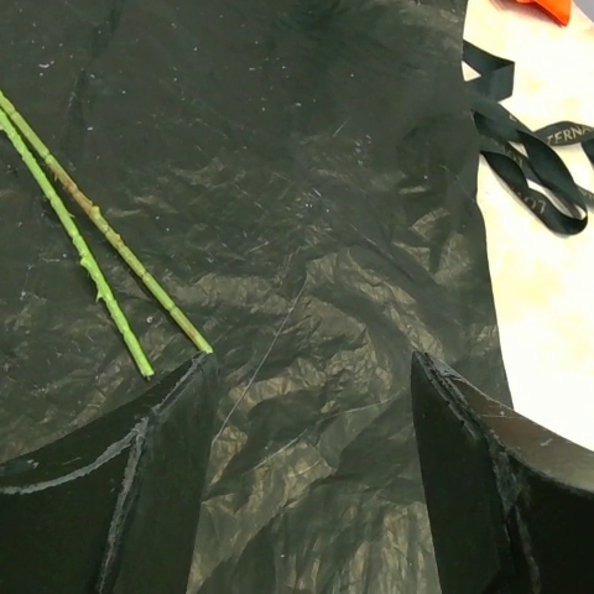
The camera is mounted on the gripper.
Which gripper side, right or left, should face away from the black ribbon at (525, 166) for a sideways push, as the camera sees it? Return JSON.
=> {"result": "left"}
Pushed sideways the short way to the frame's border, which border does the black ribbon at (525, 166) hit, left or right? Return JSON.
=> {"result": "right"}
